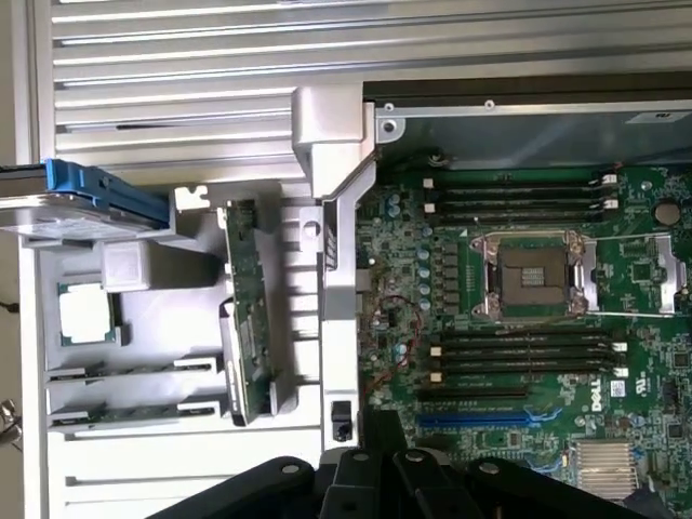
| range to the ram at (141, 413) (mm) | 361 |
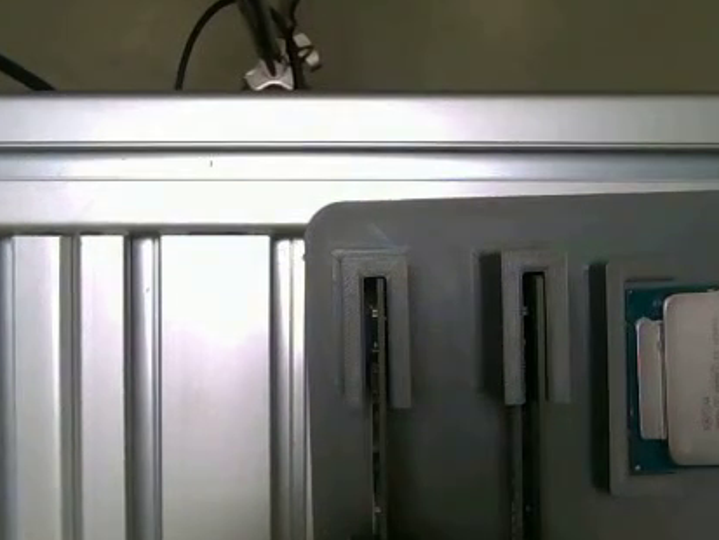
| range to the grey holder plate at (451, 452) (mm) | 174 |
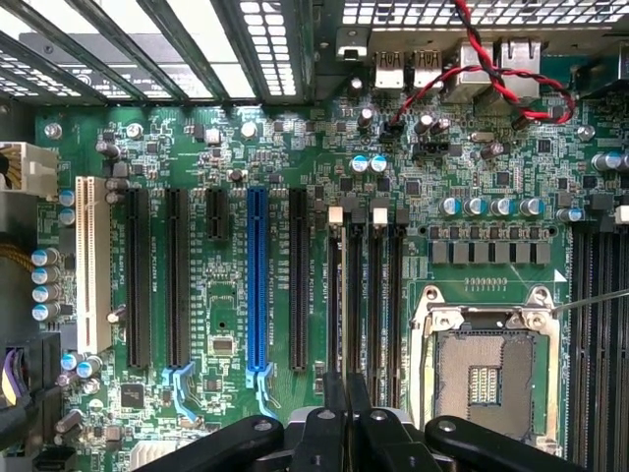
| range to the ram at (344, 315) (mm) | 196 |
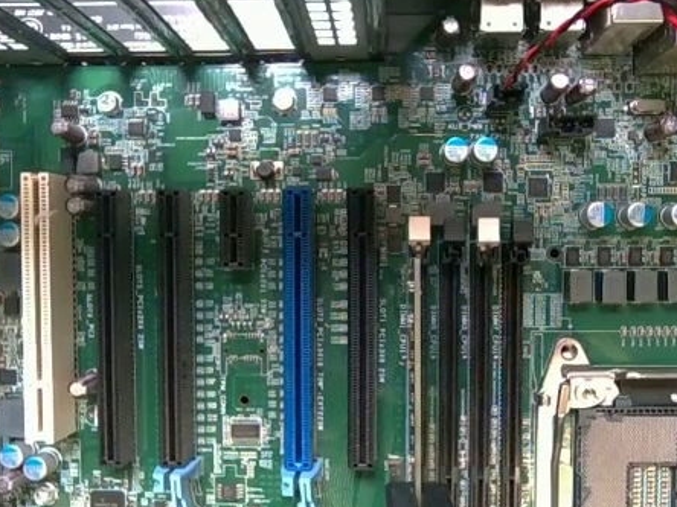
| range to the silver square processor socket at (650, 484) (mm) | 189 |
